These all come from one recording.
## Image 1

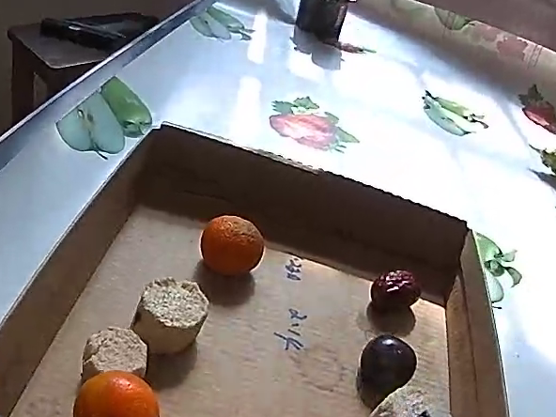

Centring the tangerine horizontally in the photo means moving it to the right.
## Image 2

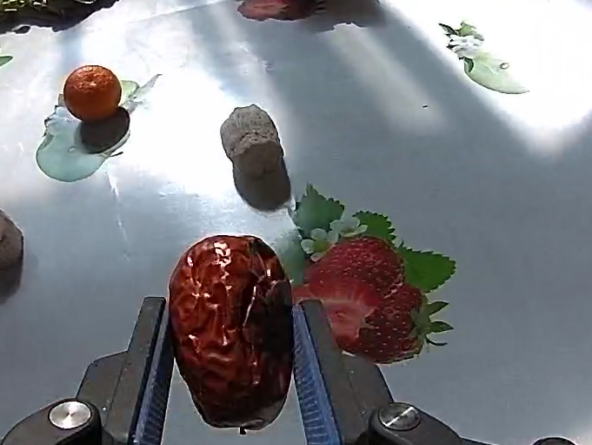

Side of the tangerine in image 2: left.
